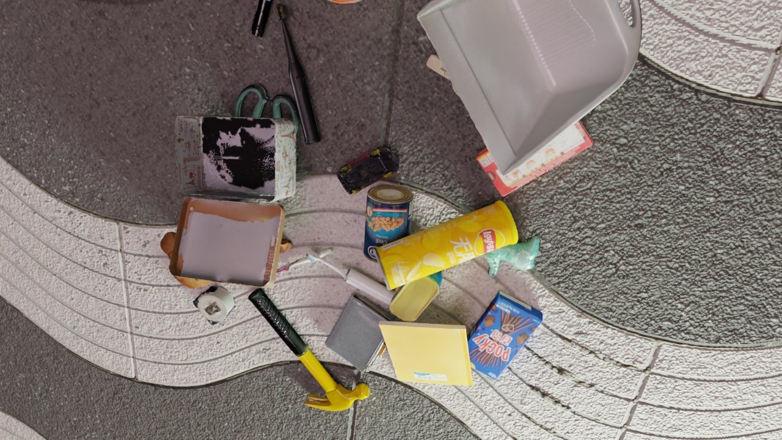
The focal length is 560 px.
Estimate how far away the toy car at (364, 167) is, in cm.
89.8
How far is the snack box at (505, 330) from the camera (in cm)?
97.8
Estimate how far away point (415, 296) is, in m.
0.909
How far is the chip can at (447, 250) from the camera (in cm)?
85.9
